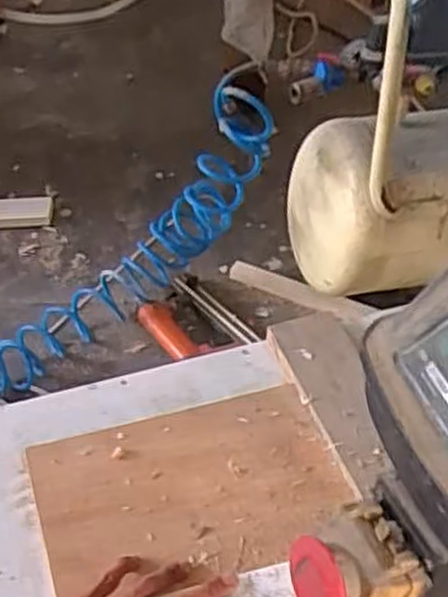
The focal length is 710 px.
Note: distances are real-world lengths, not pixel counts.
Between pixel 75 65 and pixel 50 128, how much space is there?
10.08 inches

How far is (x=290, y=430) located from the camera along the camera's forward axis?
0.69m

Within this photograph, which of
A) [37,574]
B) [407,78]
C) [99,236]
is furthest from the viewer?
[99,236]

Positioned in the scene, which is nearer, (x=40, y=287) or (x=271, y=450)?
(x=271, y=450)

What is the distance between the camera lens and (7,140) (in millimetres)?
1515

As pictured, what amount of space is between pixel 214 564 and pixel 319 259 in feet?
1.80

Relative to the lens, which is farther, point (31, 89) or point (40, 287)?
point (31, 89)

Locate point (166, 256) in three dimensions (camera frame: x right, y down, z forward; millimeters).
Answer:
(-90, -61, 1127)

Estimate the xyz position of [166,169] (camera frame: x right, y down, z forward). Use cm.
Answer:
(-10.9, -22.8, 136.4)

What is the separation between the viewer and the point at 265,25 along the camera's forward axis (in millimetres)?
1435

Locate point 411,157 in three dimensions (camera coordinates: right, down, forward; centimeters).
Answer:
(22.6, -16.6, 98.0)

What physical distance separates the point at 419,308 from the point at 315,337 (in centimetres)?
45.3

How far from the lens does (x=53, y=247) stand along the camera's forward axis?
4.104ft

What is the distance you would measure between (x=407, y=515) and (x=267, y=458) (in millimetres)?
359

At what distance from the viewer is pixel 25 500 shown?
0.63 m

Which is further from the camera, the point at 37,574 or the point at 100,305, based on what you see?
the point at 100,305

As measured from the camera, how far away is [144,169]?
4.577ft

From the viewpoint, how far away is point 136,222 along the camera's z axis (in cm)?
127.6

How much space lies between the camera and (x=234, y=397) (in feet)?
2.34

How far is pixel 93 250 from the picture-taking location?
1.25m

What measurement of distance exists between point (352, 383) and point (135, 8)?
1.41m

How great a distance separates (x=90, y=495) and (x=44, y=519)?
0.05 m

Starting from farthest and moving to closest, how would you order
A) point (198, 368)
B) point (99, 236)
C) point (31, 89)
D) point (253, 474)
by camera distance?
1. point (31, 89)
2. point (99, 236)
3. point (198, 368)
4. point (253, 474)
